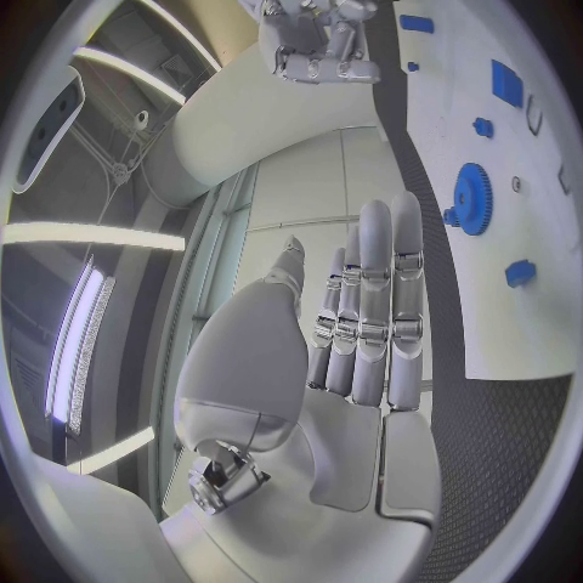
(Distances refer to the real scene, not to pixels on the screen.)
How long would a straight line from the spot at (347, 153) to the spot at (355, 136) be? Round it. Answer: It comes to 23 cm.
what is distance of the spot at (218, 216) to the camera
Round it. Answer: About 204 cm.
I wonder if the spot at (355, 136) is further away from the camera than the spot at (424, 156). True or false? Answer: true
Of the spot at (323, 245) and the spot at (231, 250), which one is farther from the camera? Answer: The spot at (231, 250) is deeper.
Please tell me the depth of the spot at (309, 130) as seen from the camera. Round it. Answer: It's 111 cm away.
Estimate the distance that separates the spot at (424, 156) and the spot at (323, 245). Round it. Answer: Somewhere around 89 cm.
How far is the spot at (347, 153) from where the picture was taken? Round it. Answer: 120 cm.
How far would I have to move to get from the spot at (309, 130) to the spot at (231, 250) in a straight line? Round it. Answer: Looks like 137 cm.
